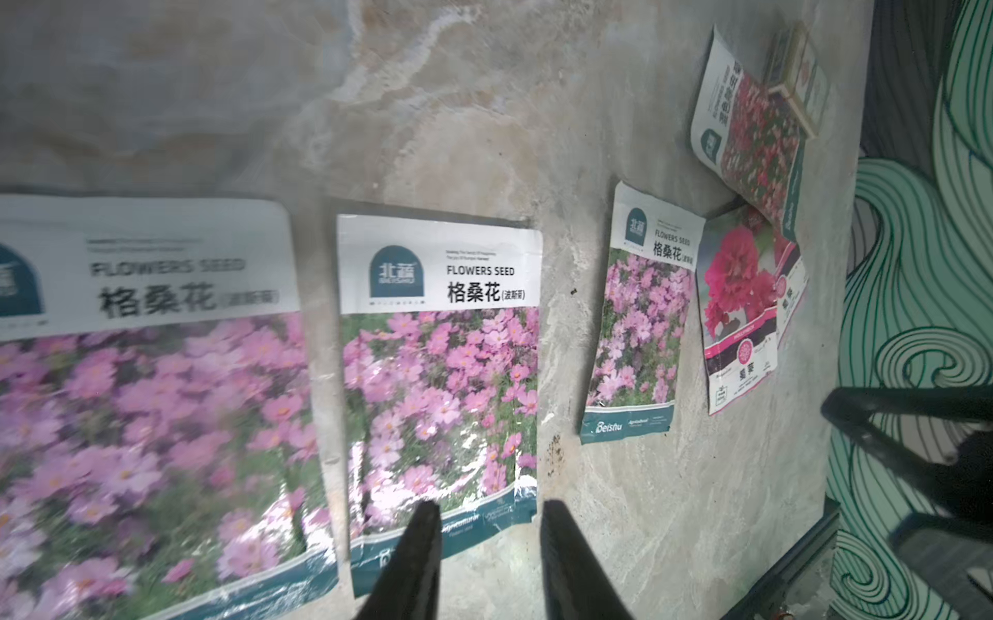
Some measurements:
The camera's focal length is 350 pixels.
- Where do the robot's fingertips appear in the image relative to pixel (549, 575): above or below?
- In the image, the robot's fingertips are above pixel (549, 575).
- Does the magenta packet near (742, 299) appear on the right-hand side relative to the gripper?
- Yes
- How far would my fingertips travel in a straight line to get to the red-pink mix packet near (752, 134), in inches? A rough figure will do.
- The red-pink mix packet near (752, 134) is 15 in away.
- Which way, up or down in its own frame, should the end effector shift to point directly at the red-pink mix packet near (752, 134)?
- To aim directly at the red-pink mix packet near (752, 134), the end effector must shift, in its own frame, up.
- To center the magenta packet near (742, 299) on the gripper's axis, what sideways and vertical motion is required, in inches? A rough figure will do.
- In the gripper frame, pointing the fingers straight at the magenta packet near (742, 299) calls for a shift of 10 in right and 2 in down.
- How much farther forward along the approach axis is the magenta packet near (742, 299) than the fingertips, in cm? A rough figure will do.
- Around 24 cm to go.
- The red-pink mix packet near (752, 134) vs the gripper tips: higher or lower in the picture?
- The red-pink mix packet near (752, 134) is higher in the picture.
